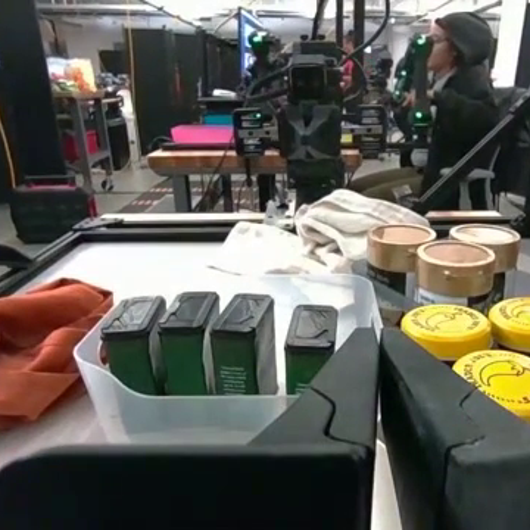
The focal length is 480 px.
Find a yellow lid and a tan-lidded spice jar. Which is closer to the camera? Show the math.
Yellow lid: pixel (508, 376), depth ≈ 21.8 cm
Tan-lidded spice jar: pixel (457, 264), depth ≈ 29.9 cm
Compare the depths: 21.8 < 29.9
Answer: yellow lid
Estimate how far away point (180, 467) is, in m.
0.034
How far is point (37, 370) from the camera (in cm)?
34.5
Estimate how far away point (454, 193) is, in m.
0.793
